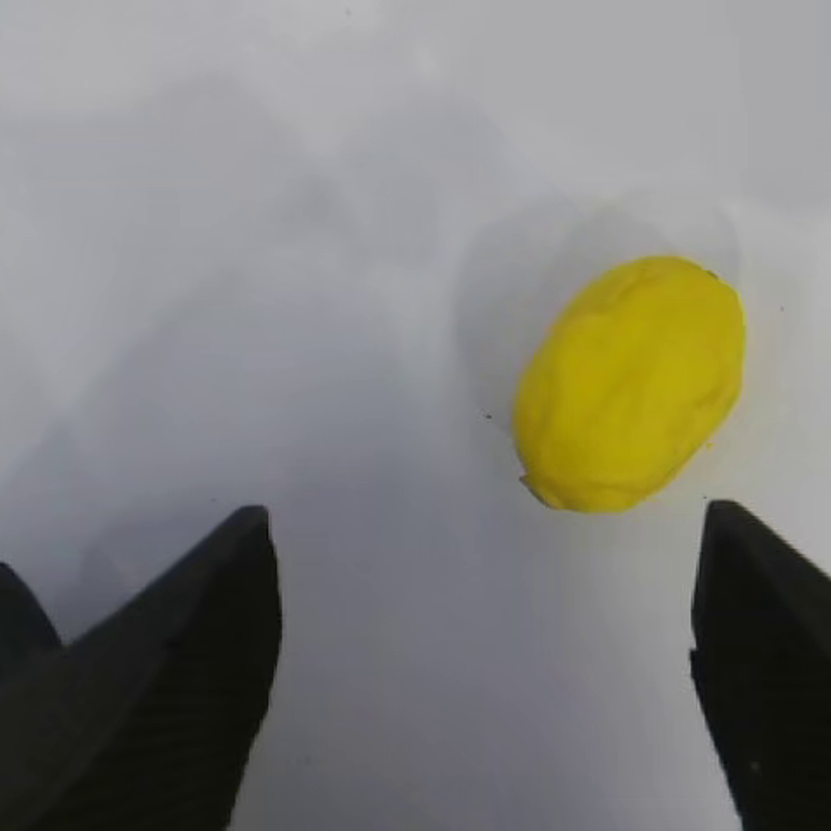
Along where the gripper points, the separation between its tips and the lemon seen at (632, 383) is 78 millimetres.
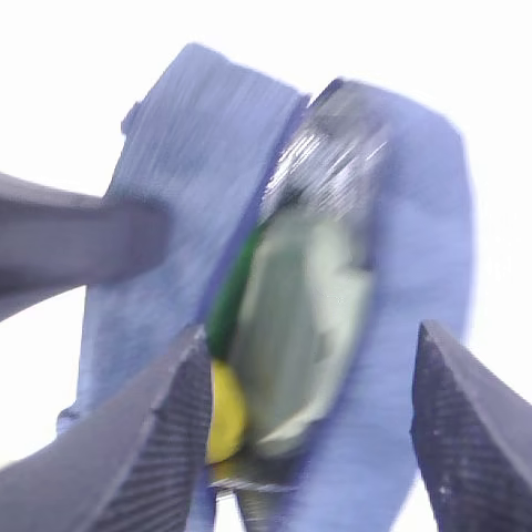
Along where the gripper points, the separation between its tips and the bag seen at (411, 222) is 34 millimetres.
